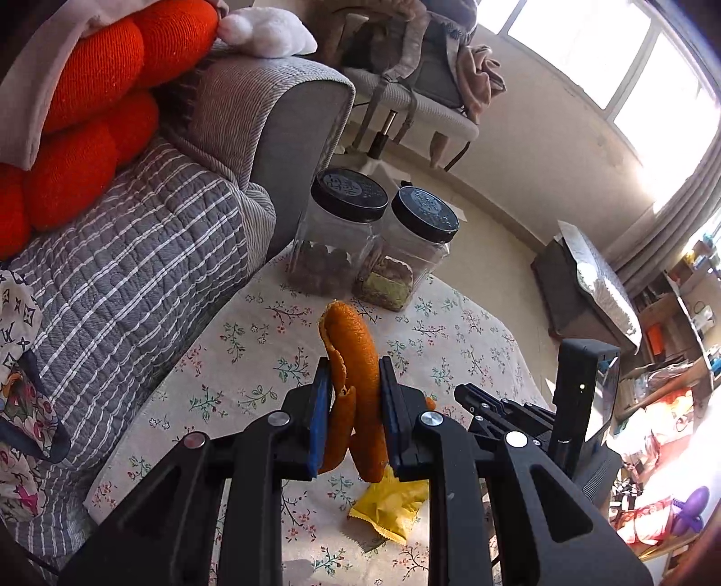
* **camera range to pixel x=447, y=143:** 994 mm
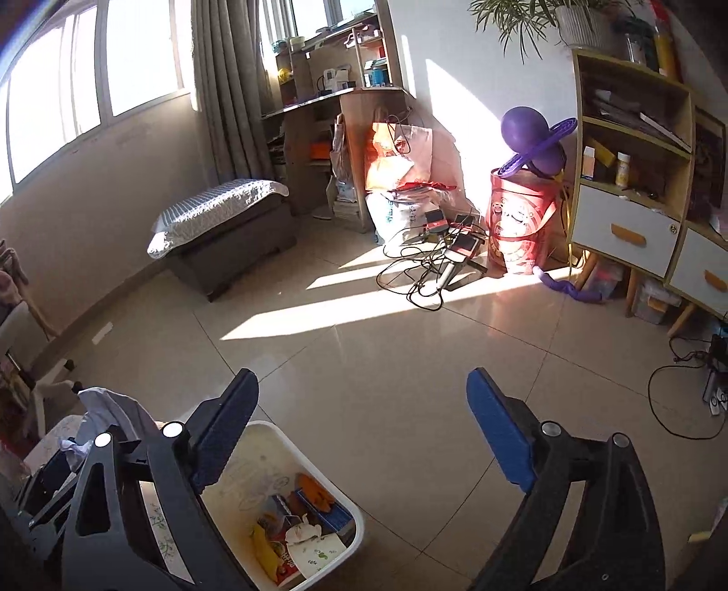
* **camera range to pixel x=178, y=274:** 1210 mm
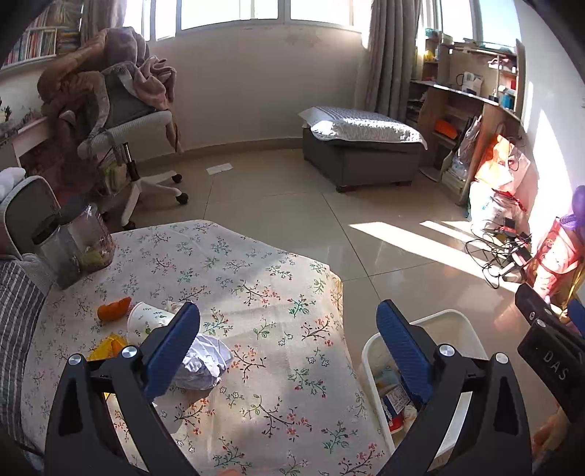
* **camera range to pixel x=249, y=375:** 248 mm
